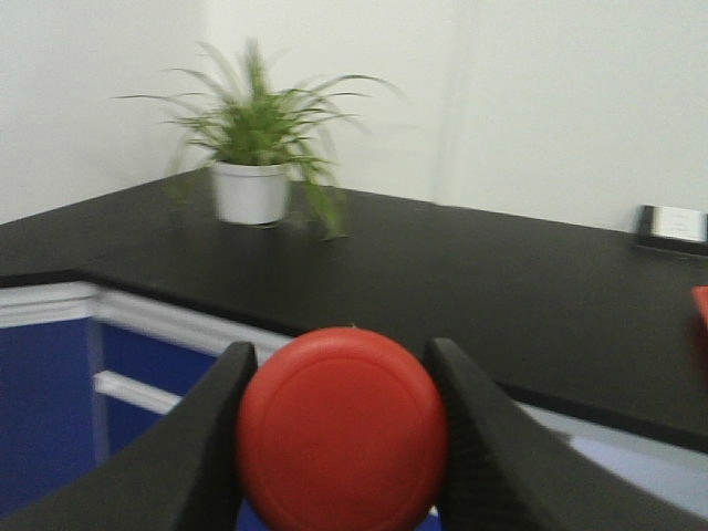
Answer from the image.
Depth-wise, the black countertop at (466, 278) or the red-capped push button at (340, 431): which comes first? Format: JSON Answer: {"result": "red-capped push button"}
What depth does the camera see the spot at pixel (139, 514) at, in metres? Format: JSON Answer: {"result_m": 0.063}
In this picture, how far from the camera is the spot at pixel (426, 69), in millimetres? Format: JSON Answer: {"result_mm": 1330}
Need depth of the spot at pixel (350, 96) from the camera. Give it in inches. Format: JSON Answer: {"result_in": 56.3}
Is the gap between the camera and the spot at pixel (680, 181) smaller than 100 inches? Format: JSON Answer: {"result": true}
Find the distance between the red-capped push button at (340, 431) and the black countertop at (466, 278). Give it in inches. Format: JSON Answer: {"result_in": 33.1}
